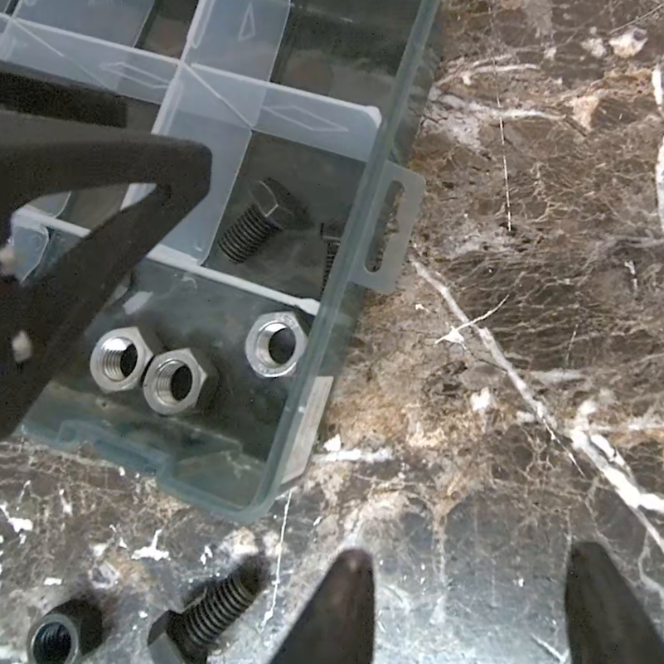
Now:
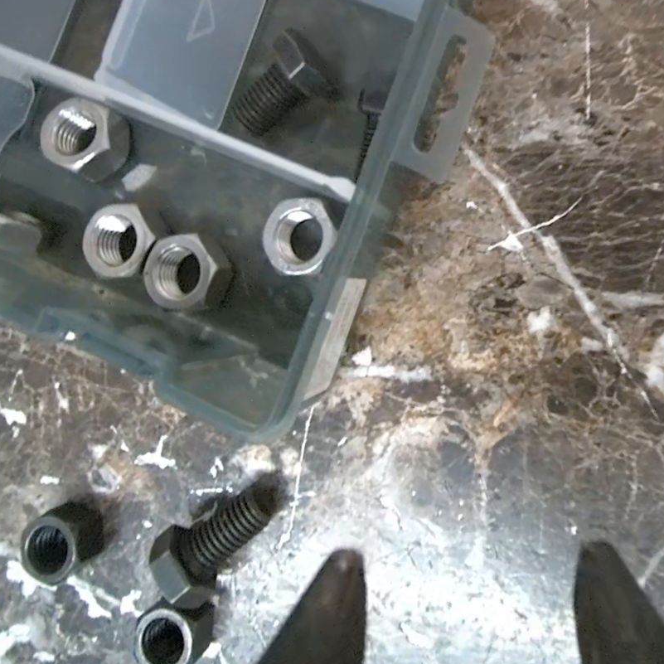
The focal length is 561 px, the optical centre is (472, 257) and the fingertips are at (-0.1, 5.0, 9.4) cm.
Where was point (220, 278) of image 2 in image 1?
[208, 385]
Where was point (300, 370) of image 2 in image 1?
[278, 457]
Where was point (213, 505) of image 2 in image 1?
[204, 590]
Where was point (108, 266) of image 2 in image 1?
[112, 381]
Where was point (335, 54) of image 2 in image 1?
[302, 192]
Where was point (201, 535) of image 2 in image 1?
[193, 617]
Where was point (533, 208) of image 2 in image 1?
[470, 306]
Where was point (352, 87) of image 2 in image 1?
[316, 219]
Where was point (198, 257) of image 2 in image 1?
[190, 367]
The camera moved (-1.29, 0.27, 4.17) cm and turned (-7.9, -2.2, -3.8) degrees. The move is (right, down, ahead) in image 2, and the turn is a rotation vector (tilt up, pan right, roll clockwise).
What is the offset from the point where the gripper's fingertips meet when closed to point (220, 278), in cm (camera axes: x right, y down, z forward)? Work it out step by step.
Same point in image 1: (208, 385)
Lens distortion: small
Without the rotation = (208, 385) rotated by (7.9, 2.2, 3.8) degrees = (234, 288)
Shift in x = 234 - 220 = 14 px
Pixels from centre = 234 - 472 = -238 px
Depth = (focal length * move right - pixels from centre * move ahead) / shift = (561 * (-1.29) - (-238) * 4.17) / 14 = (-723.69 - (-992.46)) / 14 = 268.77 / 14 = 19.2 cm
Right of the camera = (x - centre x) * depth / focal length = (220 - 472) * 19.2 / 561 = -8.6 cm
Down from the camera = (y - centre y) * depth / focal length = (278 - 257) * 19.2 / 561 = 0.7 cm
Offset = (right, down, depth) - fingertips = (-8.6, 0.7, 19.2) - (-0.1, 5.0, 9.4) = (-8.5, -4.3, 9.8) cm
Is that point where the fingertips would close? no
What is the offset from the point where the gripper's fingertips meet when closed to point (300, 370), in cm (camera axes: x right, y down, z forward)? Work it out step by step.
Same point in image 1: (278, 457)
Lens distortion: small, but non-square pixels can throw off triangulation
Estimated depth ~ 14.6 cm
Right of the camera ~ -4.5 cm
Down from the camera ~ 2.7 cm
Offset = (right, down, depth) - fingertips = (-4.5, 2.7, 14.6) - (-0.1, 5.0, 9.4) = (-4.4, -2.3, 5.2) cm
Is that point where the fingertips would close? no
